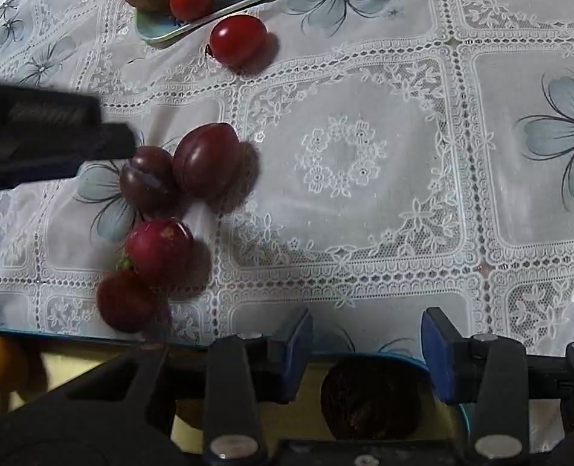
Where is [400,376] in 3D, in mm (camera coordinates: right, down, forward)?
(46, 62, 180)

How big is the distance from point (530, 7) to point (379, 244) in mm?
172

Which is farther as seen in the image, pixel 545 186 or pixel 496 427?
pixel 545 186

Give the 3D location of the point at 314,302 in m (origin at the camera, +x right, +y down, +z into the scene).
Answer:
(0.013, 0.034, 0.216)

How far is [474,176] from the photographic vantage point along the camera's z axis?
20.3cm

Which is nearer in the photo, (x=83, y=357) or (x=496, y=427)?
(x=496, y=427)

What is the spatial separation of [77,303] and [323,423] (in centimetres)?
16.1

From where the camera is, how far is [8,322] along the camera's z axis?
0.866ft

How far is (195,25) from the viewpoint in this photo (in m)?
0.295

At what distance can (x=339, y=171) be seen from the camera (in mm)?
227

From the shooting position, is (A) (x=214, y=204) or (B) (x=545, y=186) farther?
(A) (x=214, y=204)

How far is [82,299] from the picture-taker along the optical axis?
25.3cm

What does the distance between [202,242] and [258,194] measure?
1.61 inches

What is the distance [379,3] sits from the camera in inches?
9.87

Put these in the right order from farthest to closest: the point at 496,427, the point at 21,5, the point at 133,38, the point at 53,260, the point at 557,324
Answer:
the point at 21,5 > the point at 133,38 > the point at 53,260 > the point at 557,324 > the point at 496,427

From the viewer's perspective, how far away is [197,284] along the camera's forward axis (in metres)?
0.240

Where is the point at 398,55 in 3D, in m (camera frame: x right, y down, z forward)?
(0.061, -0.101, 0.235)

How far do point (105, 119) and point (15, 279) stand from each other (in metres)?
0.126

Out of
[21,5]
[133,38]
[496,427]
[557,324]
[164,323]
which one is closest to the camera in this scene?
[496,427]

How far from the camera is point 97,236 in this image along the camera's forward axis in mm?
262

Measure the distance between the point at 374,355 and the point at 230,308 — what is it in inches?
3.26

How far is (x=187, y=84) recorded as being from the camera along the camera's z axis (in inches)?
11.29

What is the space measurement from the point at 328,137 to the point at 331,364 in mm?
117
